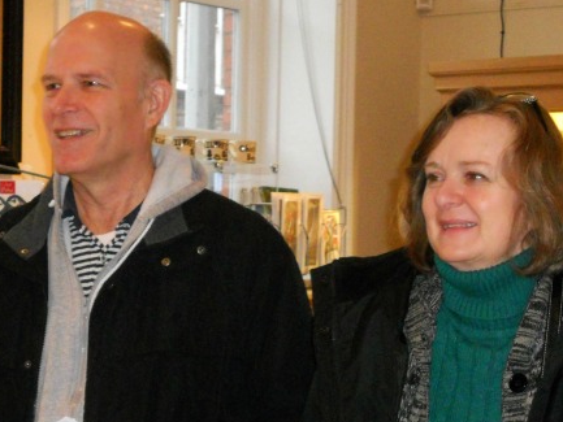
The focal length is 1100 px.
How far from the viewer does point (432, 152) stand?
1828 millimetres

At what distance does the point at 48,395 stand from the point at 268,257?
46 centimetres

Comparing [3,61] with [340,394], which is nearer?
[340,394]

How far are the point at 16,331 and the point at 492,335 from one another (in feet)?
2.74

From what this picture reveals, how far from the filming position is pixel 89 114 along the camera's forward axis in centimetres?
199

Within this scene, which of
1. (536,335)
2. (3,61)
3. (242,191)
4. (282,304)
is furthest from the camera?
(242,191)

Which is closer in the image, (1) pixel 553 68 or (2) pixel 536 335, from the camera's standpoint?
(2) pixel 536 335

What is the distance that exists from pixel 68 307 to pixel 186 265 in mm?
224

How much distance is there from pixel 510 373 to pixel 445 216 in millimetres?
262

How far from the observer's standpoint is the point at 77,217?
208 cm

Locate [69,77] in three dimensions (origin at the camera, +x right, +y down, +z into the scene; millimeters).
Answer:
(-391, -247, 2022)

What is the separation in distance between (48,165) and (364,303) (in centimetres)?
225

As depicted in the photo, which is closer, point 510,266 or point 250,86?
point 510,266

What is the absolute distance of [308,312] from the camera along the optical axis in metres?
2.04

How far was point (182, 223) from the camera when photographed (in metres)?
2.00

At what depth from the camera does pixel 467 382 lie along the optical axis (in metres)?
1.71

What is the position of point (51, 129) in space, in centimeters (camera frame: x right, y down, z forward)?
(-42, -15, 201)

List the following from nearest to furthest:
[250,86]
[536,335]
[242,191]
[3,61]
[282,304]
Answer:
[536,335] → [282,304] → [3,61] → [242,191] → [250,86]

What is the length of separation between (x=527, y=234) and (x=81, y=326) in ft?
2.57

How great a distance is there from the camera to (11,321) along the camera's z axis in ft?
6.44

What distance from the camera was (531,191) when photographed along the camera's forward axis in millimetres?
1724

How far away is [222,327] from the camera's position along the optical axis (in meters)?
1.96

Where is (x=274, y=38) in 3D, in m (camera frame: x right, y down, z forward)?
(-0.03, -0.82, 5.22)
